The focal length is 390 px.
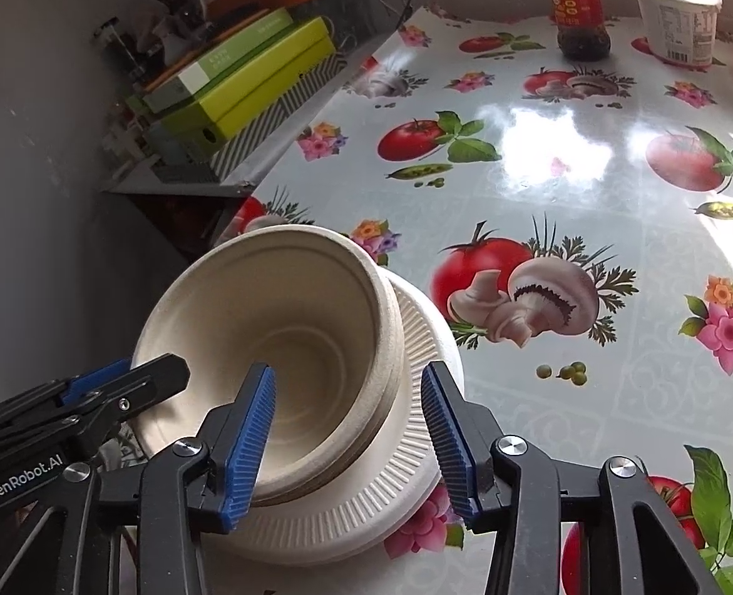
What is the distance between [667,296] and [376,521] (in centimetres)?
18.3

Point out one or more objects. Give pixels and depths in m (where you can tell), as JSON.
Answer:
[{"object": "sauce jar", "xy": [574, 0], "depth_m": 0.266}, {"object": "white tub", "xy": [674, 16]}, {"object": "floral oilcloth table", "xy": [628, 198], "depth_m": 0.205}, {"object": "plates", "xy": [408, 460], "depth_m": 0.157}]

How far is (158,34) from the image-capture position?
0.662 meters

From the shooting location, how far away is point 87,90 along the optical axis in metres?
0.723

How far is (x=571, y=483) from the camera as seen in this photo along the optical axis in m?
0.072

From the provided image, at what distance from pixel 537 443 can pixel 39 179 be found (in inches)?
44.51

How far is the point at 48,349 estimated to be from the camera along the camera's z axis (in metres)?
0.792

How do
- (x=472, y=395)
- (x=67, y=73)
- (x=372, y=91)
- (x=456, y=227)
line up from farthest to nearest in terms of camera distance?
(x=67, y=73) > (x=372, y=91) > (x=456, y=227) > (x=472, y=395)

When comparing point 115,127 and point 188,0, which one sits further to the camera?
point 115,127

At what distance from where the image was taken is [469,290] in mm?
219

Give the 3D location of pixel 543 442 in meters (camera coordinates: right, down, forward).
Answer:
(0.080, 0.066, 0.153)

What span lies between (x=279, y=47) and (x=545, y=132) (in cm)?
41.3

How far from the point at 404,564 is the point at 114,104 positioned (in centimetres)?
115.9

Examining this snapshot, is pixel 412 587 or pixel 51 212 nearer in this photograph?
pixel 412 587

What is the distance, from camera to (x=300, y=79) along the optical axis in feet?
1.700

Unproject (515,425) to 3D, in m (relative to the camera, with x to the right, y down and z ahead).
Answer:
(0.070, 0.060, 0.164)

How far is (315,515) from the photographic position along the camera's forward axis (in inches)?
6.16

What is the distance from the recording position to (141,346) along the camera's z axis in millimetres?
170
